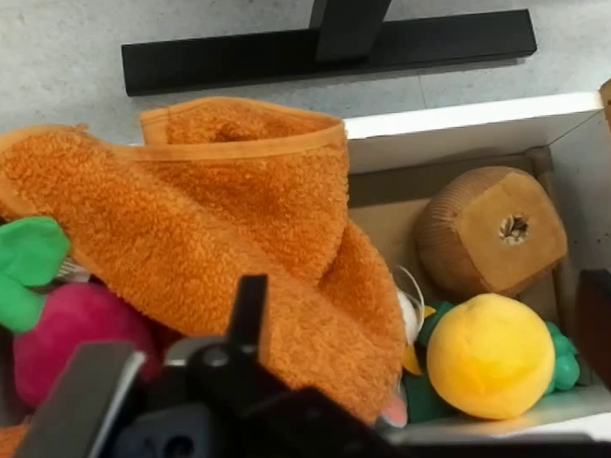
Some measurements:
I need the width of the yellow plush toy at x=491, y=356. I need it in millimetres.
Approx. 65 millimetres
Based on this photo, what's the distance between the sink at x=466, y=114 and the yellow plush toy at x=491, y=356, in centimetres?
Approx. 12.6 centimetres
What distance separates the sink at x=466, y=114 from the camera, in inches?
Approx. 12.9 inches
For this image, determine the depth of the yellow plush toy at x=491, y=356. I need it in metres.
Approx. 0.307 metres
